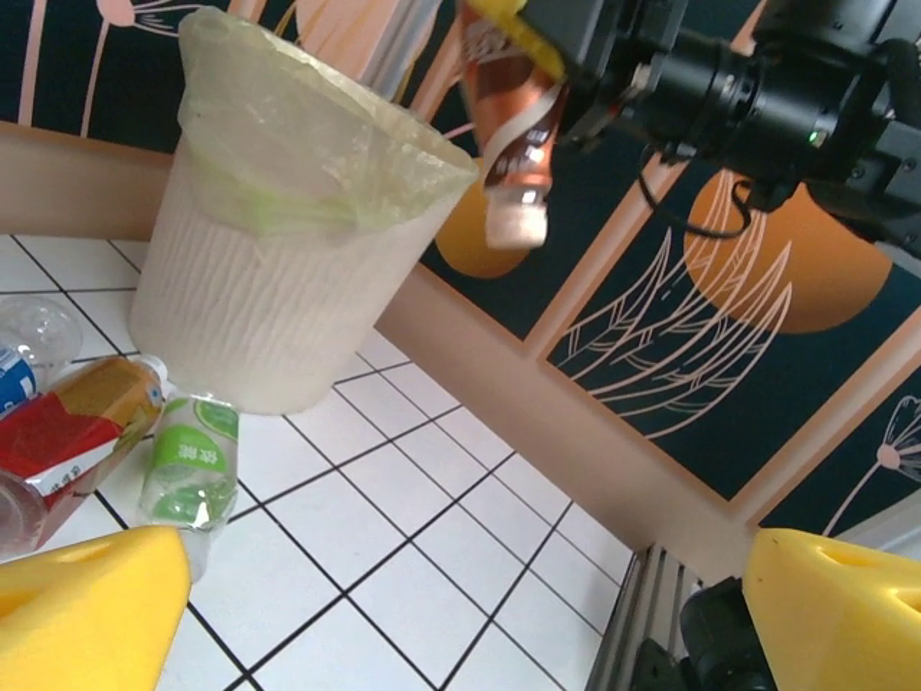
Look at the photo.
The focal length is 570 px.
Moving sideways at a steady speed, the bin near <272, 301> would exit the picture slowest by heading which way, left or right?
right
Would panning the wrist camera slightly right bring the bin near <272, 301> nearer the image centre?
no
